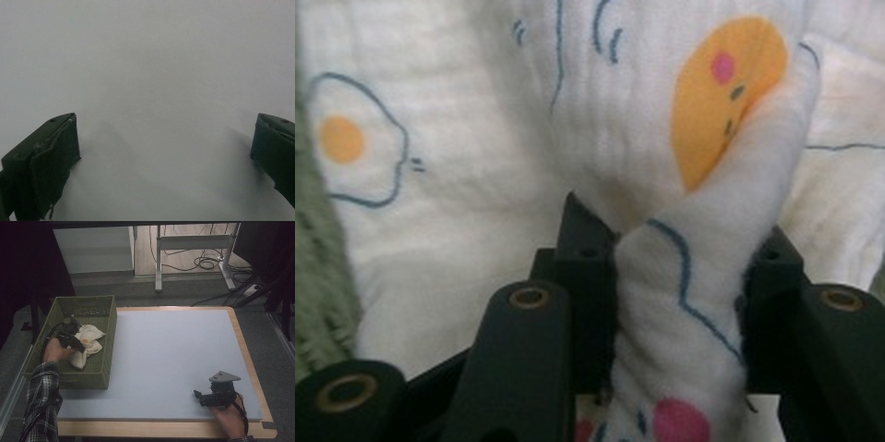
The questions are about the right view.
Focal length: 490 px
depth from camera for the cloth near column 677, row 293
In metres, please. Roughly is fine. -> Maybe 0.08m.
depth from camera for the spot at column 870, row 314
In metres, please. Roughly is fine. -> Maybe 0.07m.
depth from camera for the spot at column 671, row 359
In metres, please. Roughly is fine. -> Maybe 0.08m.
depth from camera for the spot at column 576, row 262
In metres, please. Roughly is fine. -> Maybe 0.08m.
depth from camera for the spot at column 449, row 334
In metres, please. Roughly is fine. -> Maybe 0.10m.
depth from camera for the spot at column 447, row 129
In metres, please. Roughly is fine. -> Maybe 0.10m.
